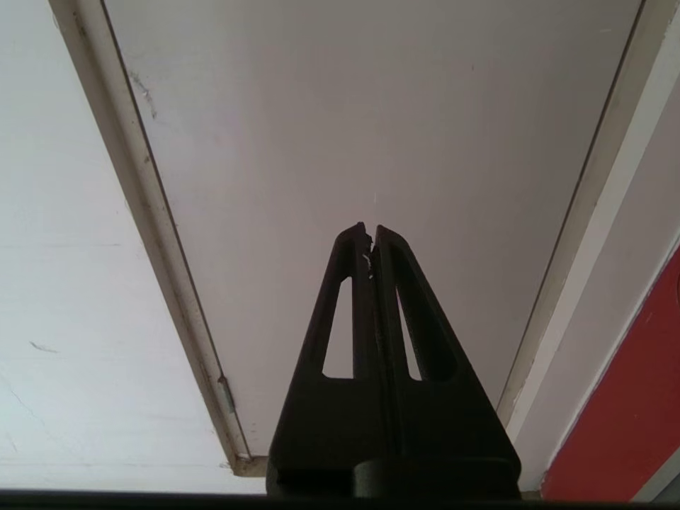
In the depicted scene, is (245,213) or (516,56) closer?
(516,56)

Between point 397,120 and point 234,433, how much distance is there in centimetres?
72.5

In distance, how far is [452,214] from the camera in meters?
0.579

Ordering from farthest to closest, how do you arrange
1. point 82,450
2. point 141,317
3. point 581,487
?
point 82,450
point 581,487
point 141,317

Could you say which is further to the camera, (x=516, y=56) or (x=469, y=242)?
(x=469, y=242)

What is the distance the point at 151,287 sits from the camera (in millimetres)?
617

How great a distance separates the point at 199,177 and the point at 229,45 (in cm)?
15.8

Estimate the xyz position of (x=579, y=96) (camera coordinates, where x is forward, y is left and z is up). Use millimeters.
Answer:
(484, -251, 166)

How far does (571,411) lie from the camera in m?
0.804

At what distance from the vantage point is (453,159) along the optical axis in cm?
52.8

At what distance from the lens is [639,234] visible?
0.557m

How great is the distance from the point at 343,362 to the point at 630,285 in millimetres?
432

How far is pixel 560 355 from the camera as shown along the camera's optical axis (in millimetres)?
704

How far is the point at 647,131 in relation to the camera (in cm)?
48.1

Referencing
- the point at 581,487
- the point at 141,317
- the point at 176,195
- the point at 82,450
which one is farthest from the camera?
the point at 82,450

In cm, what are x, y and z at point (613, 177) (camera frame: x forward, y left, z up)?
(53.5, -31.6, 9.0)

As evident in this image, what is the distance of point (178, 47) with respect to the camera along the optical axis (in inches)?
17.51

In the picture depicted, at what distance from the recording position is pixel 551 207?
0.574m

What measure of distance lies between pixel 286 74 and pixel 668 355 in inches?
22.49

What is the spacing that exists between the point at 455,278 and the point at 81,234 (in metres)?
0.496

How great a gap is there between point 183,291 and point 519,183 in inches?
18.74

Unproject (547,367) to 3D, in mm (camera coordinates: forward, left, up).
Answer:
(727, -327, -177)

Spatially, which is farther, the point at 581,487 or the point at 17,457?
the point at 17,457
